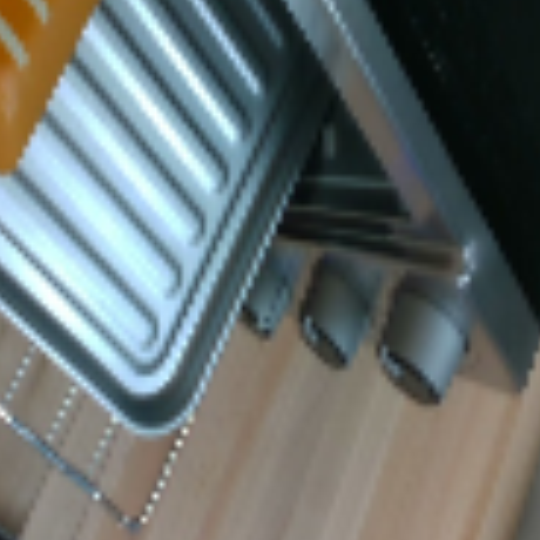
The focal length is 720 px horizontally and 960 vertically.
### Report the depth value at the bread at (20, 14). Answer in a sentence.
Looking through the camera, the bread at (20, 14) is about 0.262 meters away.

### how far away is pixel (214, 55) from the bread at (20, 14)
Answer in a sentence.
From the bread at (20, 14) to pixel (214, 55) it is 0.098 meters.

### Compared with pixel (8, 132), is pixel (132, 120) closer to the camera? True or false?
False.

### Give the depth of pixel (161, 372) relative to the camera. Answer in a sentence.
The distance from the camera to pixel (161, 372) is 0.332 meters.

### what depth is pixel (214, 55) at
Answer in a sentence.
The camera sees pixel (214, 55) at a depth of 0.336 meters.

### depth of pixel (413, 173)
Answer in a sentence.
As far as I can tell, pixel (413, 173) is 0.268 meters from the camera.

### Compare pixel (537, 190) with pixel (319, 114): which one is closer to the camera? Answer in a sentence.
Of pixel (537, 190) and pixel (319, 114), the one in front from the camera's view is pixel (537, 190).

